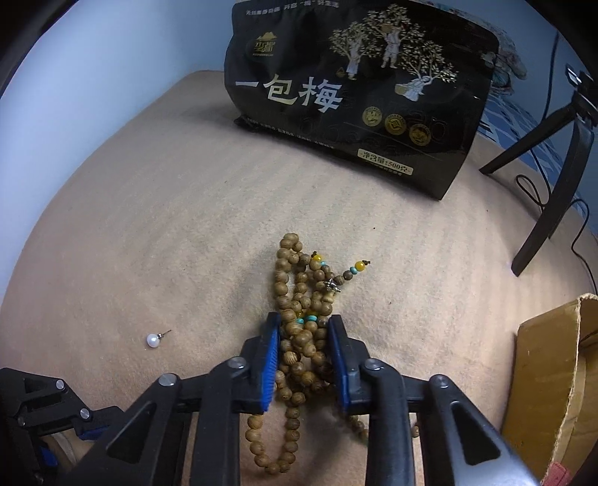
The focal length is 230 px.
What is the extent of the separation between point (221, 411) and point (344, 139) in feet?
0.627

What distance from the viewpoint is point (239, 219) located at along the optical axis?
155mm

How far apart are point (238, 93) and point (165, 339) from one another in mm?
227

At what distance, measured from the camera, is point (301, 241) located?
14.5cm

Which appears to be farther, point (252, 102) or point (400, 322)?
point (252, 102)

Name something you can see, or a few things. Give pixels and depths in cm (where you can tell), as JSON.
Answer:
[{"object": "wooden bead necklace", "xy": [299, 299]}, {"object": "black tripod", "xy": [574, 163]}, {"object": "black snack bag", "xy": [359, 94], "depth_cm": 13.6}, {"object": "cardboard box", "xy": [553, 374]}]

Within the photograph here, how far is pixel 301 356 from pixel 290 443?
0.156 feet

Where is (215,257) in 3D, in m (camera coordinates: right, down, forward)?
(-0.055, -0.001, 0.141)

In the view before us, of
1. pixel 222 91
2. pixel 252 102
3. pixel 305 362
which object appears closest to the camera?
pixel 305 362

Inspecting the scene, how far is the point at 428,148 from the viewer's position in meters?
0.132

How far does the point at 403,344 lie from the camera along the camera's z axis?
11.1 centimetres

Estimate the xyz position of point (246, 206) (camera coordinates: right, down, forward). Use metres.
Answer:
(-0.040, -0.039, 0.161)

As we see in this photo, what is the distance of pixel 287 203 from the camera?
0.161 meters

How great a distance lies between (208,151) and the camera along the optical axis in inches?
7.82

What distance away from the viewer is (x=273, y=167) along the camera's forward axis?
18.1 cm

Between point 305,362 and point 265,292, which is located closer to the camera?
point 305,362

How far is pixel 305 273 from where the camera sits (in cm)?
13.3

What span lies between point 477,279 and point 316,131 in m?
0.173
